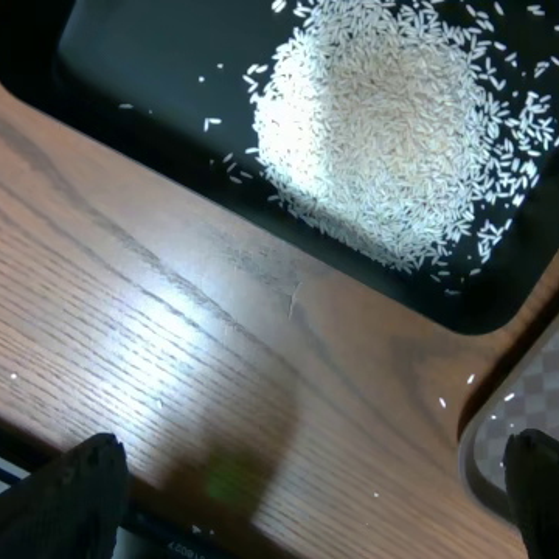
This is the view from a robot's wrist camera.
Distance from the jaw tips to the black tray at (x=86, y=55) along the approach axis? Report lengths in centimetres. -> 20.1cm from the fingertips.
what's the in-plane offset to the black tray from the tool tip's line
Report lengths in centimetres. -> Move the gripper 11.2cm left and 6.3cm up.
